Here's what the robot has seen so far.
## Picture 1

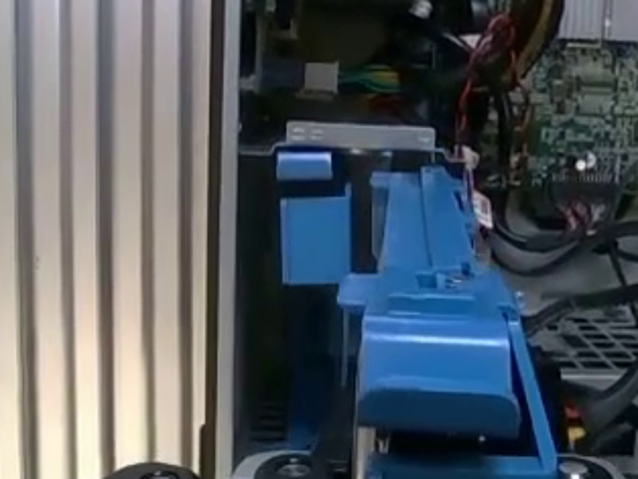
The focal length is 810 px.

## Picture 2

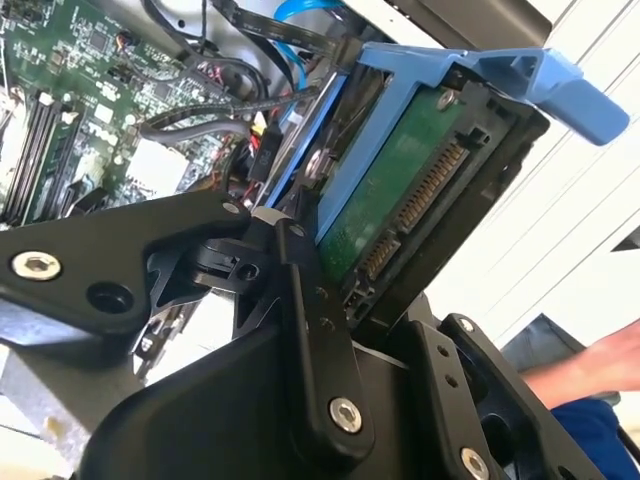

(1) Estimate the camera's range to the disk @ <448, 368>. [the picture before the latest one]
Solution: Roughly 95mm from the viewpoint.
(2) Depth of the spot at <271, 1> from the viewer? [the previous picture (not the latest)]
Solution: Maybe 247mm.
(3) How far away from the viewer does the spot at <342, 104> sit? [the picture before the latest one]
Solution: I'd estimate 293mm.
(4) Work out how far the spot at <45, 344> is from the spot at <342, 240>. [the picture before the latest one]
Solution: Approximately 217mm.
